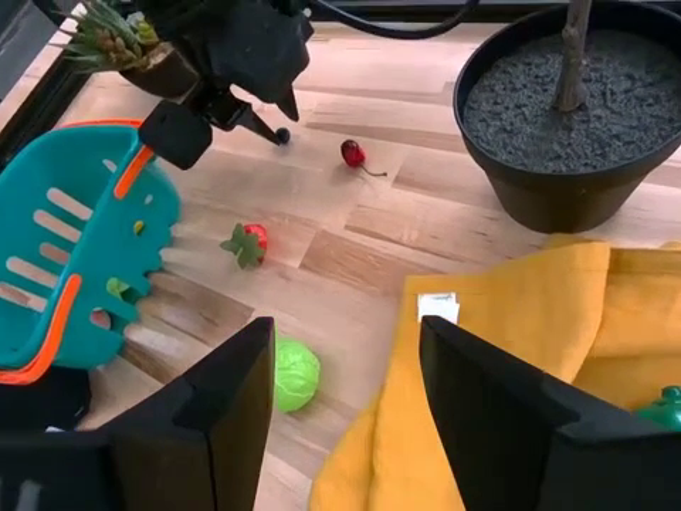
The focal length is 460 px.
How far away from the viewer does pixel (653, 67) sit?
10.3 inches

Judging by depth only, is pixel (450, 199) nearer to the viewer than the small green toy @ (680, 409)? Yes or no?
no

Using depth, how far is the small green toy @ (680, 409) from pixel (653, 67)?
7.1 inches

